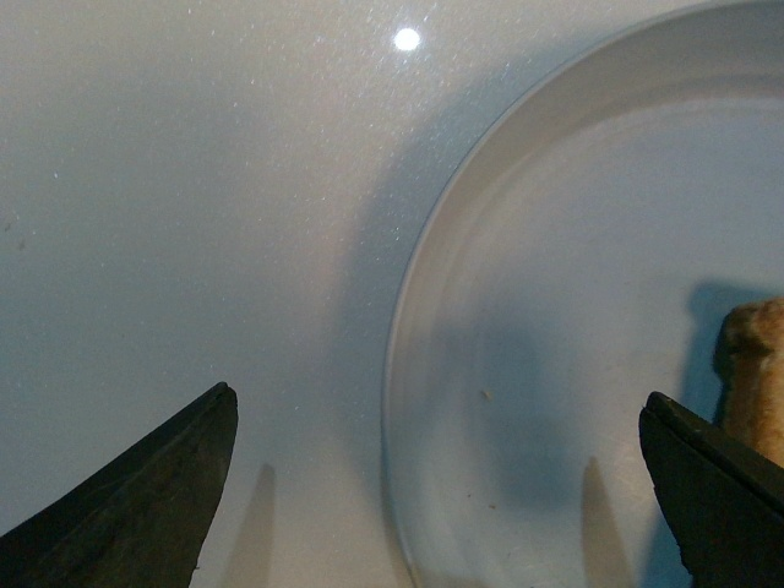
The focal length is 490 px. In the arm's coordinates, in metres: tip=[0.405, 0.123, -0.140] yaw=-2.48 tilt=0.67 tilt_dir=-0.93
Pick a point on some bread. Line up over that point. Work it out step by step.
Bread: pixel (753, 381)
Spot straight below the gripper: (423, 398)
Gap right in the image ~ 0.077 m
Gap up in the image ~ 0.006 m
Image right, in the arm's axes = (cos(yaw), sin(yaw)) = (cos(-2.48), sin(-2.48)) = (-0.789, -0.614)
Image up, in the arm's axes = (-sin(yaw), cos(yaw)) = (0.614, -0.789)
Move = gap right * image right + gap up * image up = 0.077 * (-0.789, -0.614) + 0.006 * (0.614, -0.789) = (-0.057, -0.052) m
Goal = tip + move = (0.405, 0.123) + (-0.057, -0.052) = (0.348, 0.071) m
Distance to move = sqrt((-0.057)**2 + (-0.052)**2) = 0.077 m
Already lined up (within 0.02 m)? 0.077 >= 0.02, so no
